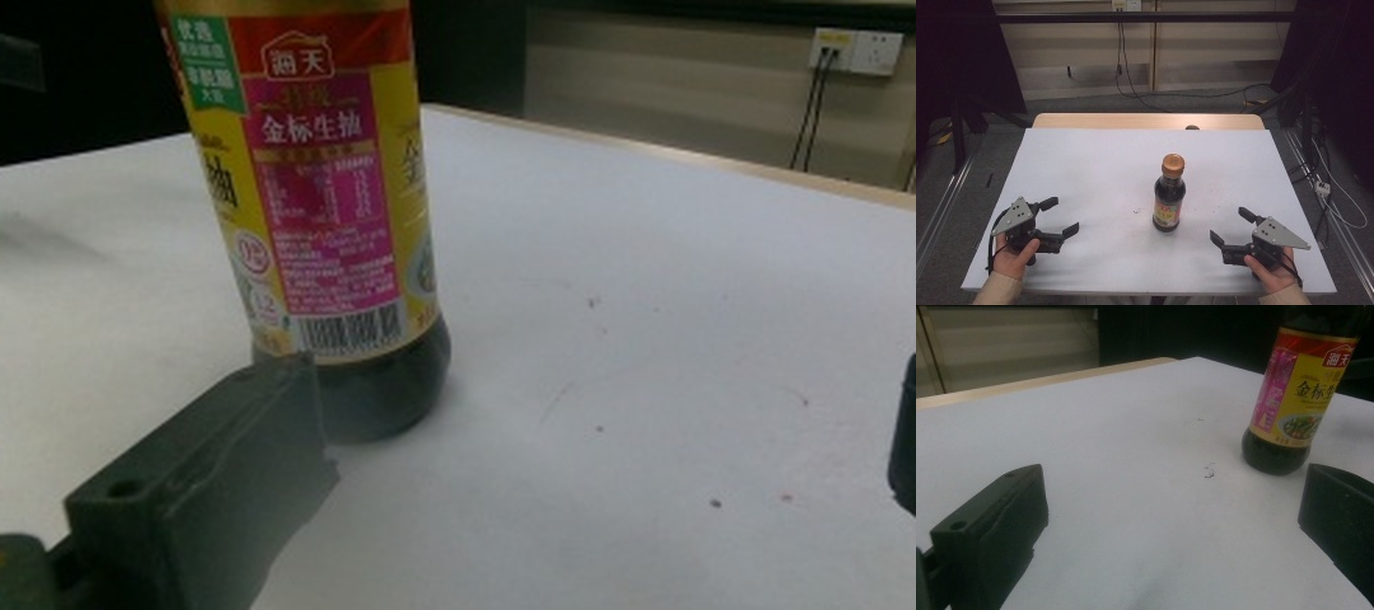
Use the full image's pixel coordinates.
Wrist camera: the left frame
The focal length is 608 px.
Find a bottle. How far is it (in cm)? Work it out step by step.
Location: (327, 209)
Edge pixels: (221, 226), (429, 201)
Size in pixels = √((429 - 221)² + (226 - 201)²) = 209 px
Real size ≈ 5.7 cm
Depth = focal length · real size / size in pixels = 608 · 5.7 / 209 = 16.6 cm
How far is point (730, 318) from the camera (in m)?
0.278
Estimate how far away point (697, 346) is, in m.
0.258
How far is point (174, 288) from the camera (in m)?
0.298
